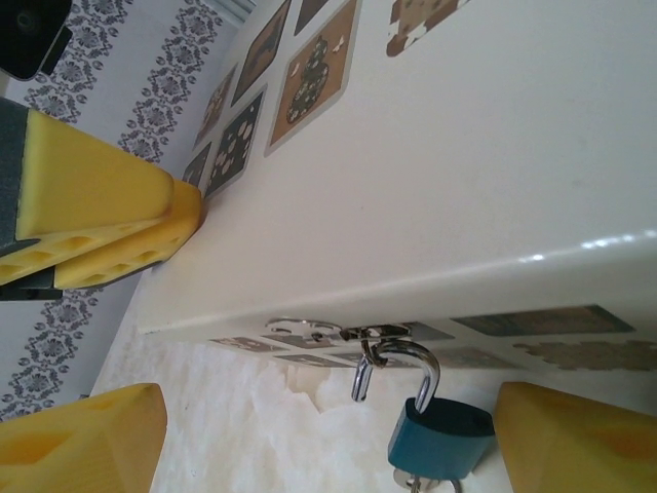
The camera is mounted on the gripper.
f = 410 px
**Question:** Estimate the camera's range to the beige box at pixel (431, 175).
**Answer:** approx. 0.058 m

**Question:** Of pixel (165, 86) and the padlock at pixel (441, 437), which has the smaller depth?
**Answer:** the padlock at pixel (441, 437)

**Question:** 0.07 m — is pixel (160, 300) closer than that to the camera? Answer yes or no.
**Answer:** no

